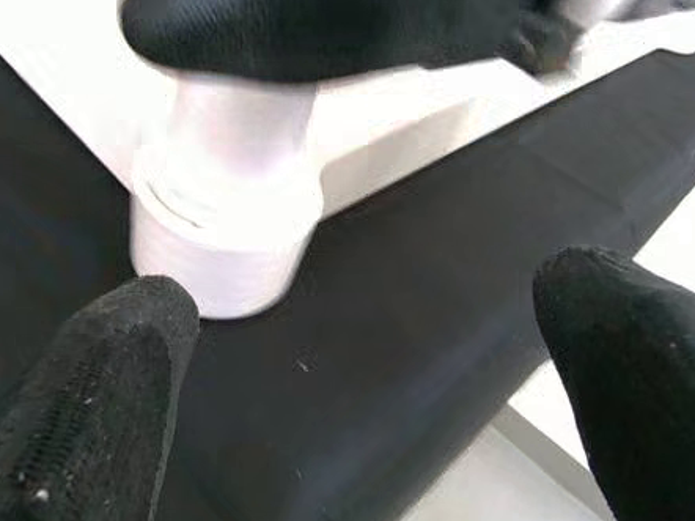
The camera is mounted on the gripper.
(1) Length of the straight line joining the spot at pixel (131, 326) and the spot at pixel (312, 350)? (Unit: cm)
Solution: 14.0 cm
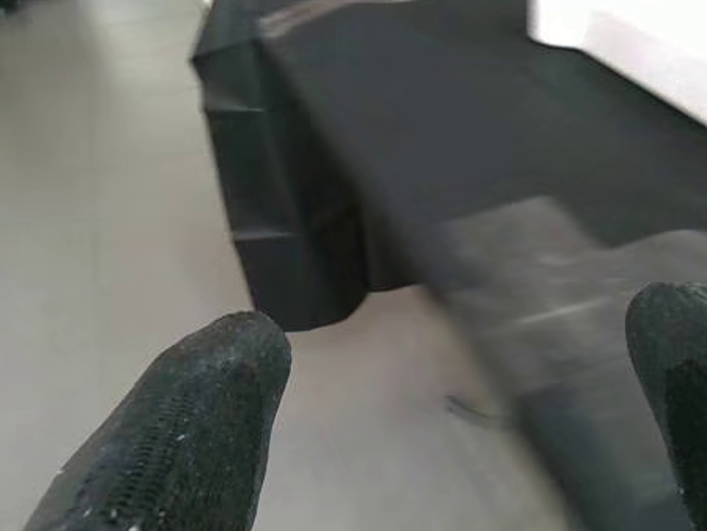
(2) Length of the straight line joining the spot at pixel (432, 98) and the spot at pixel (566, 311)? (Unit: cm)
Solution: 18.7 cm
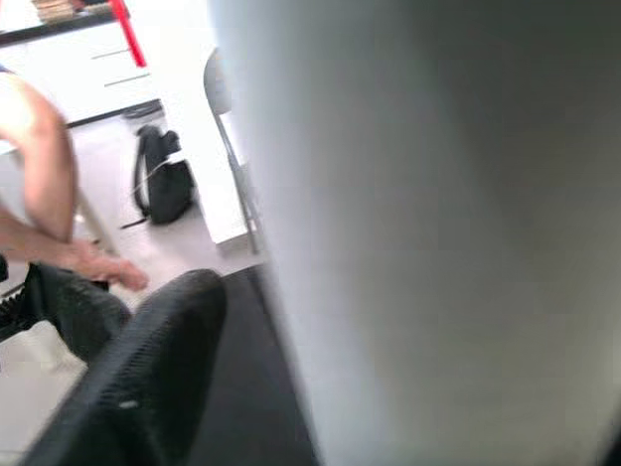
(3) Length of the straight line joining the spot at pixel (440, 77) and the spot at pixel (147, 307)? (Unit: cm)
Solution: 6.6 cm
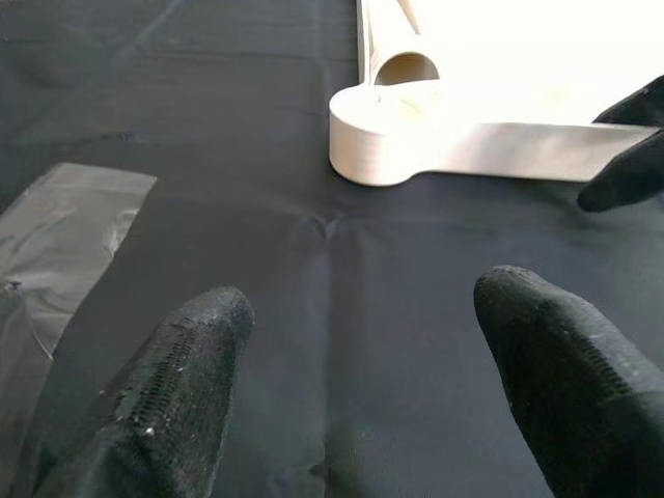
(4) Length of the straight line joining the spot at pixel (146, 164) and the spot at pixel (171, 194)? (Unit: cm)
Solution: 3.4 cm
